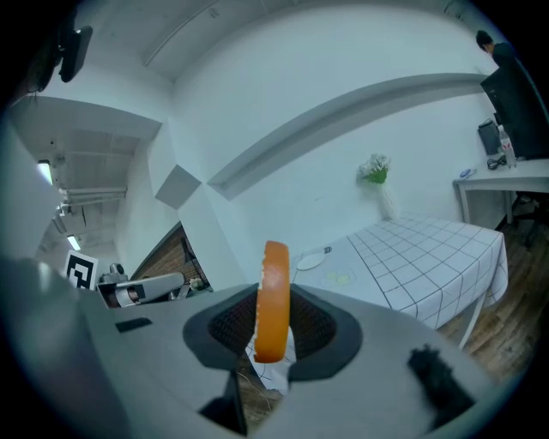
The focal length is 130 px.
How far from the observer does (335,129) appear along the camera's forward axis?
2.119 feet

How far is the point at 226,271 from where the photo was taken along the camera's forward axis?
2.653 ft

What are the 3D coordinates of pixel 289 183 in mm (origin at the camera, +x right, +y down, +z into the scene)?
(86, -223, 786)

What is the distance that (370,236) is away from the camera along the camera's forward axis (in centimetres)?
56.6

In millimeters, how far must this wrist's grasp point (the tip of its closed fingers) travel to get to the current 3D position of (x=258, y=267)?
857

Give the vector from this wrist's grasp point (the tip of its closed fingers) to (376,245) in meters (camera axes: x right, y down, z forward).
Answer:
(0.431, 0.060, 0.354)

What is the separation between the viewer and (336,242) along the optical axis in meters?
0.724

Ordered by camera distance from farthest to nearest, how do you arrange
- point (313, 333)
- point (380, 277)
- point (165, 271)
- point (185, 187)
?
point (165, 271), point (185, 187), point (380, 277), point (313, 333)

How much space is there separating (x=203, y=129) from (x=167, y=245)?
4.706 feet

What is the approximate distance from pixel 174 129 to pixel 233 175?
583mm

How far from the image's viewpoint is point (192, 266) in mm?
1238

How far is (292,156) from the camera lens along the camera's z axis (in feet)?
2.474

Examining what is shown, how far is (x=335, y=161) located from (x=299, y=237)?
51.8cm

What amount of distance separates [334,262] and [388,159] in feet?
1.857

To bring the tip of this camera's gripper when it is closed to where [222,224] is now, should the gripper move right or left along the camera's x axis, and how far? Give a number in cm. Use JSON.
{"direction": "left", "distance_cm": 33.3}

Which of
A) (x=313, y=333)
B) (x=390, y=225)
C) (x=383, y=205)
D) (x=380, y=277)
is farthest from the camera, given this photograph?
(x=383, y=205)

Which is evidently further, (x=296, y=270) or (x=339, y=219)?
(x=339, y=219)

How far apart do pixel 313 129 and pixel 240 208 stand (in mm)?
719

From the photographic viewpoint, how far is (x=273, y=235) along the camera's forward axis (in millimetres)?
873

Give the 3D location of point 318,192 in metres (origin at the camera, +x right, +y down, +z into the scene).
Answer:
(0.256, -0.158, 0.742)

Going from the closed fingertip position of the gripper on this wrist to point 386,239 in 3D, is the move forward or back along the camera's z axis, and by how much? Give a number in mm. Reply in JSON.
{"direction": "forward", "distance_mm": 346}

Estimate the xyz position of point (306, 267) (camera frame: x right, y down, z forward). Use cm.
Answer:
(14.8, 23.6, 59.0)

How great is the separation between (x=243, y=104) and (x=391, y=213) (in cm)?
109.0

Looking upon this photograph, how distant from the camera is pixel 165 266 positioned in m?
1.450

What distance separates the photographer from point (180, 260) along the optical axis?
129.7cm

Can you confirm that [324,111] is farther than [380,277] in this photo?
Yes
